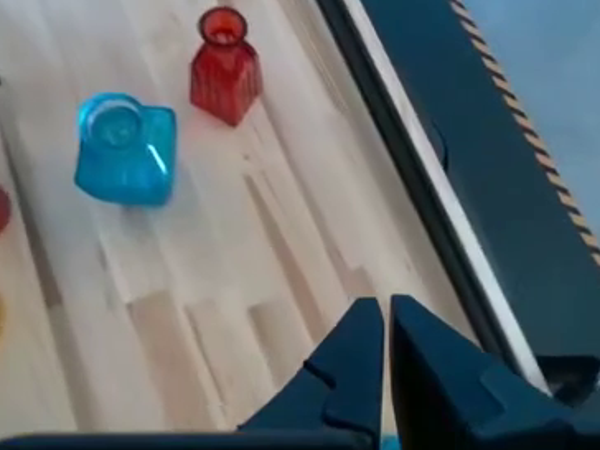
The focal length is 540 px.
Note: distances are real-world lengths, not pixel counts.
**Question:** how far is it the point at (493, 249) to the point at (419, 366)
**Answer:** 1410 mm

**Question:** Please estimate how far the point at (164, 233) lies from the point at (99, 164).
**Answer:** 113 mm

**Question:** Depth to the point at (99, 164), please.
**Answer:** 379 mm

